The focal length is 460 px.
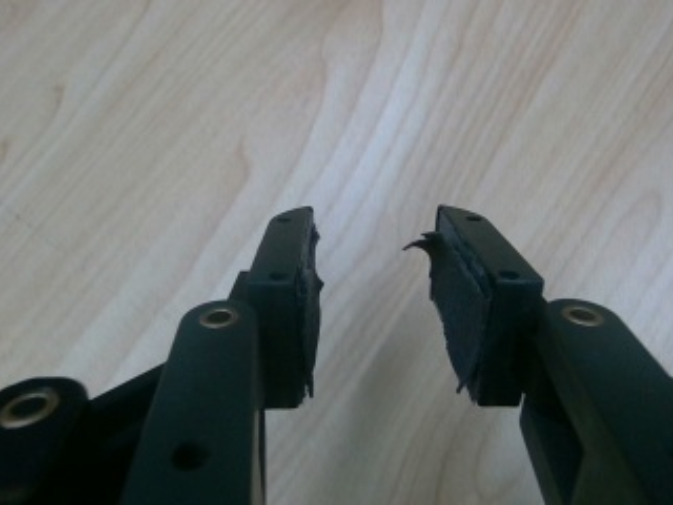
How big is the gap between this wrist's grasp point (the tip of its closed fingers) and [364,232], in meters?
0.04

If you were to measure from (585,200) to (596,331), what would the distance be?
3.45 inches

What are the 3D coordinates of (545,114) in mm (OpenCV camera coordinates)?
(72, -48, 156)

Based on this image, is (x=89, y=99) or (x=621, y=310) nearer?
(x=621, y=310)

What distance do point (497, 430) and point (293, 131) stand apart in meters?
0.12

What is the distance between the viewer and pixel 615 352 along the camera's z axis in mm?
65

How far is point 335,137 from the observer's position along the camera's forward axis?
16.7 centimetres

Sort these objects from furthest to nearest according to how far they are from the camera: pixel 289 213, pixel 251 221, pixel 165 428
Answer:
1. pixel 251 221
2. pixel 289 213
3. pixel 165 428

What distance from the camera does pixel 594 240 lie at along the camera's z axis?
0.14 metres

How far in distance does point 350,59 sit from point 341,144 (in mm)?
40

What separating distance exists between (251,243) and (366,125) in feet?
0.20

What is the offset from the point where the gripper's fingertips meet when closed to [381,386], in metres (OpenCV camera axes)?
(0.002, 0.031, 0.019)

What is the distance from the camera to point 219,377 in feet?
0.20

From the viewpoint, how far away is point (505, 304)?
7.9cm

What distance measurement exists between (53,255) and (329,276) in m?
0.10

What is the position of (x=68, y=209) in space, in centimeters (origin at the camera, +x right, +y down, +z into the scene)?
(-10.3, -1.7, 17.6)

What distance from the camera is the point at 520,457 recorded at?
120mm

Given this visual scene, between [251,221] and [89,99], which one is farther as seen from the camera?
[89,99]

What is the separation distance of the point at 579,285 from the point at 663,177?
0.05 metres

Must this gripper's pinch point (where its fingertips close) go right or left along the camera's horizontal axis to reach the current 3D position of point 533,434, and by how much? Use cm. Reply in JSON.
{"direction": "right", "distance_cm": 2.2}

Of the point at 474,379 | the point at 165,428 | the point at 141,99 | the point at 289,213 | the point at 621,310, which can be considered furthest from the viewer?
the point at 141,99

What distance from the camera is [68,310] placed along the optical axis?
15.9 cm

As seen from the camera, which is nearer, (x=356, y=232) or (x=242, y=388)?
(x=242, y=388)

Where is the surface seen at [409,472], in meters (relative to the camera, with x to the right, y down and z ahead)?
(0.020, 0.060, 0.123)

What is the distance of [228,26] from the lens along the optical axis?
0.20 metres

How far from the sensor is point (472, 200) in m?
0.15

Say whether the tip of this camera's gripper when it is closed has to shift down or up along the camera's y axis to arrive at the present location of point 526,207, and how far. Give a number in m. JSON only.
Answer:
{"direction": "up", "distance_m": 0.022}
